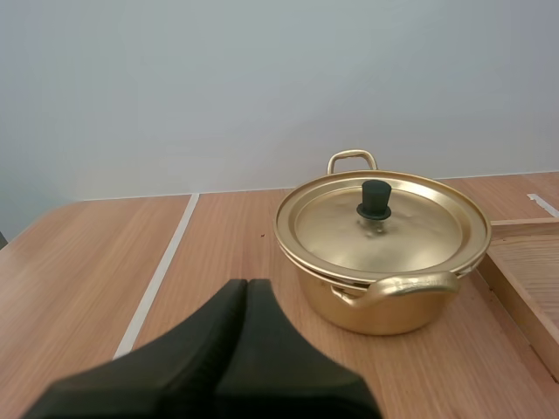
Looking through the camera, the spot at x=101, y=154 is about 48 centimetres away.
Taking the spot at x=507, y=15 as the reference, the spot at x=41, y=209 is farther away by 14 centimetres.
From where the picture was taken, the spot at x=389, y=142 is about 46 centimetres away.
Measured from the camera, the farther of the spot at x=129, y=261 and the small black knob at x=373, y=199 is the spot at x=129, y=261.
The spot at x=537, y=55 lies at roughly 40 centimetres from the camera.
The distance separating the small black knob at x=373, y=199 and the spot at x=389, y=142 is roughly 23 centimetres.
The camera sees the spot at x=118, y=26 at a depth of 39 centimetres.
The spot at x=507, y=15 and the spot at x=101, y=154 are 54 centimetres apart.
